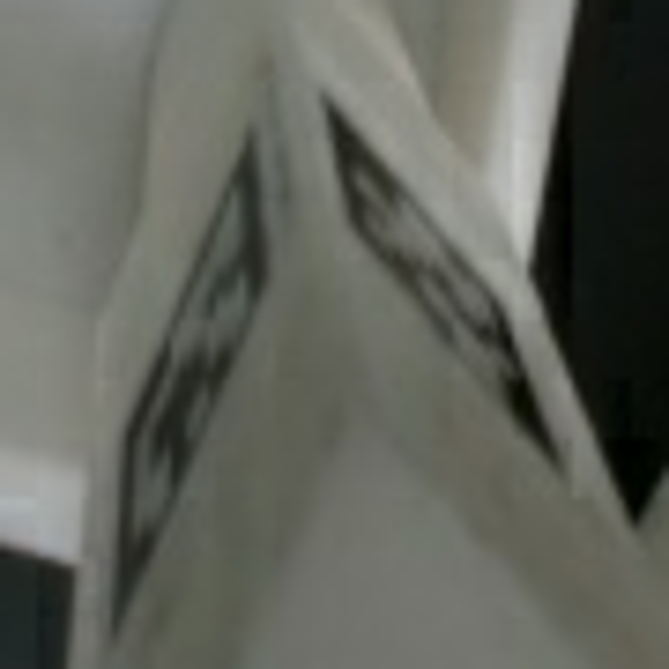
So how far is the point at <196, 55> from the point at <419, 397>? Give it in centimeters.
7 centimeters
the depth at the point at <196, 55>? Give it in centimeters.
13 centimeters
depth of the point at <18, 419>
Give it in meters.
0.13 meters
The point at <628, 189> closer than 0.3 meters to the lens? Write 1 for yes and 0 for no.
1
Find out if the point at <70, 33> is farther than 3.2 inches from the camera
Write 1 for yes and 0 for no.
1
